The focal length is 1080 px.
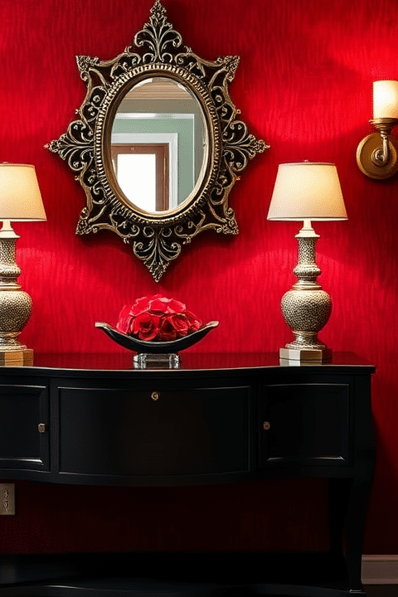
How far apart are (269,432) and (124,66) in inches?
56.3

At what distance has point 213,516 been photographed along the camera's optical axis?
4010mm

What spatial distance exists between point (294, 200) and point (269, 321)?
56cm

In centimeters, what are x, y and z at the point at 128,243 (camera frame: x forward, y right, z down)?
(396, -26, -20)

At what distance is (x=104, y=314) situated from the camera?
13.1 ft

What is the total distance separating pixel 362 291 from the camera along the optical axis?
4.02 meters

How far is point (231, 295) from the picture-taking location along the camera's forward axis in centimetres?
400

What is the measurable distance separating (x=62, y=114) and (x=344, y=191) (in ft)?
3.54

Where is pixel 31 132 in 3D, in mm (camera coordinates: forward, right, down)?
(3948, -620, -614)

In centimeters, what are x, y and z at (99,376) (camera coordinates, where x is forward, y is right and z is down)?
(342, -32, 25)

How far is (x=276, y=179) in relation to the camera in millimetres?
3871

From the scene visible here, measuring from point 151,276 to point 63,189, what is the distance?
1.50 feet

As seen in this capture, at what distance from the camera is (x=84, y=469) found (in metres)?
3.47

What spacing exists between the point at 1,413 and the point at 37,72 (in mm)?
1285

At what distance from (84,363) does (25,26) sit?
50.7 inches

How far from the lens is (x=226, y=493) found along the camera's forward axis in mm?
4005

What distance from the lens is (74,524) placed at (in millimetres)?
3993

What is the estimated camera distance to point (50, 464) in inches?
137
